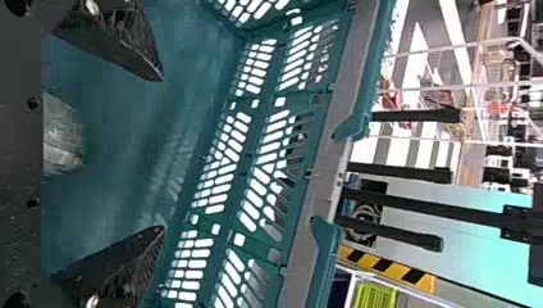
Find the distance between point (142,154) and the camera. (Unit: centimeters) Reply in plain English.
I'd say 35.4 centimeters.
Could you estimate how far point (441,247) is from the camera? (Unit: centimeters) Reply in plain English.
About 121.2 centimeters.
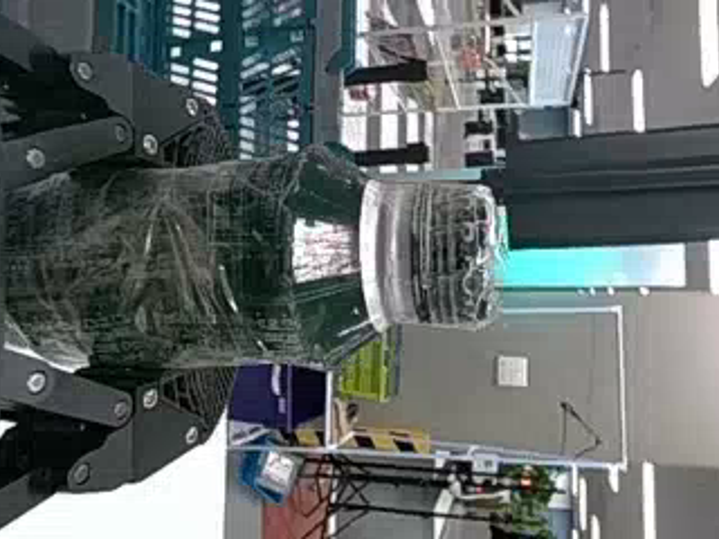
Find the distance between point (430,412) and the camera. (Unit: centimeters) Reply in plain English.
I'd say 213.8 centimeters.
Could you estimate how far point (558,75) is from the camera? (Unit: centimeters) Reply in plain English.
About 198.7 centimeters.
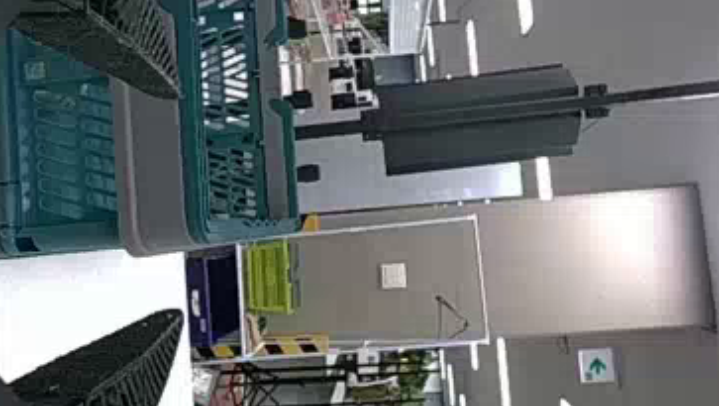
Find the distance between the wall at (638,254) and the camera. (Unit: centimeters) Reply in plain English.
I'd say 213.6 centimeters.
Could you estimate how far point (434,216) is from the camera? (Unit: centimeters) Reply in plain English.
About 225.5 centimeters.
